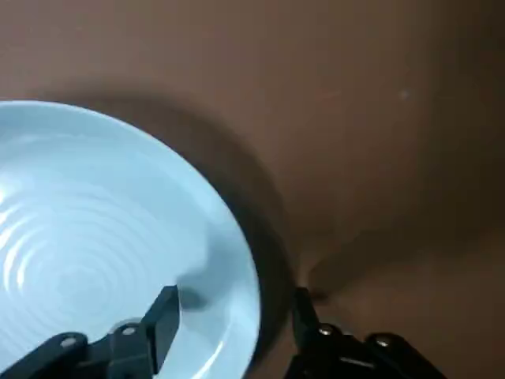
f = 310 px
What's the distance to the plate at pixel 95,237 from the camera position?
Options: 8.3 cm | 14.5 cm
14.5 cm
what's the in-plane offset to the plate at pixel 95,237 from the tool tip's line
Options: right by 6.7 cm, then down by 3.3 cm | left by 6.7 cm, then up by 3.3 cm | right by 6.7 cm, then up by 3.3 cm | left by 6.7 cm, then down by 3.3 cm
left by 6.7 cm, then up by 3.3 cm
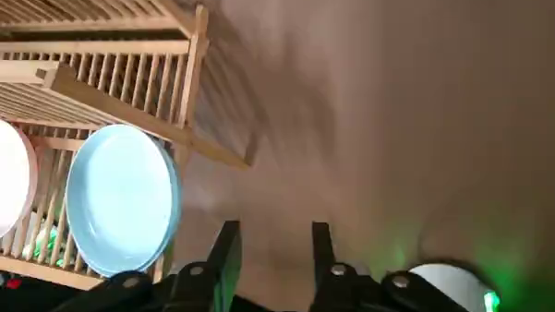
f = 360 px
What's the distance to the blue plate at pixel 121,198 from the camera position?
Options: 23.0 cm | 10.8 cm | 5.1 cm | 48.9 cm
48.9 cm
